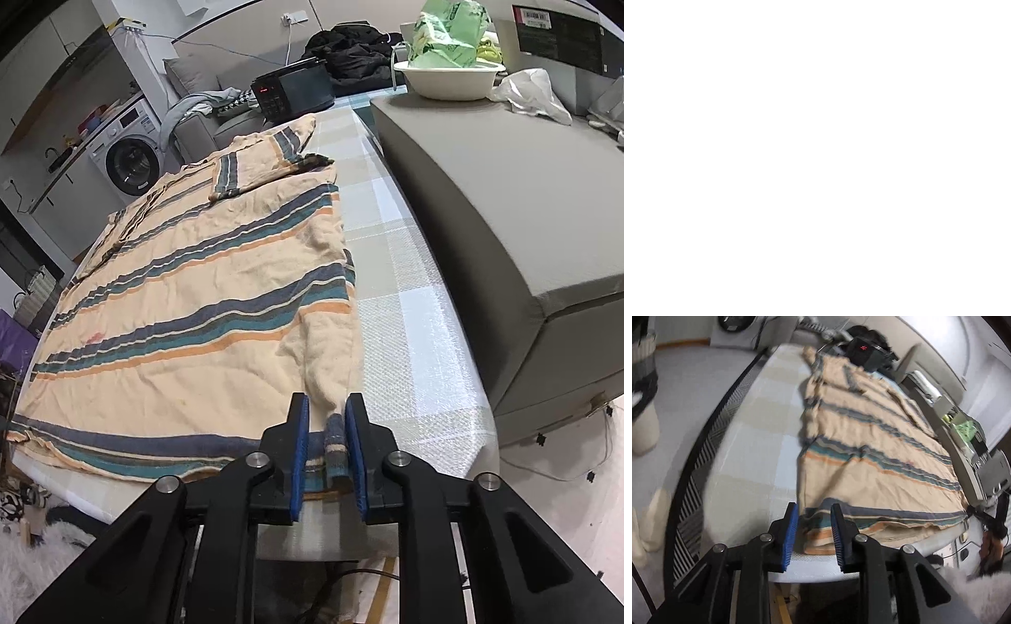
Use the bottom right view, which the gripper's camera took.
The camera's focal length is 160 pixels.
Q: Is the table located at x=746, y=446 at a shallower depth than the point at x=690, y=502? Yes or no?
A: Yes.
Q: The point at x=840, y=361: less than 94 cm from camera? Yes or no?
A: Yes.
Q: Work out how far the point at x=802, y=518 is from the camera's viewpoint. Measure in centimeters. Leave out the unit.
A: 16.3
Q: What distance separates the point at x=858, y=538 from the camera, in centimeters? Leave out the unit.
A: 7.4
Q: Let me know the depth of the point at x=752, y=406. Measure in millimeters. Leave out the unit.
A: 225
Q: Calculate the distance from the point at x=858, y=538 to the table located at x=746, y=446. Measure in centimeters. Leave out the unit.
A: 17.0
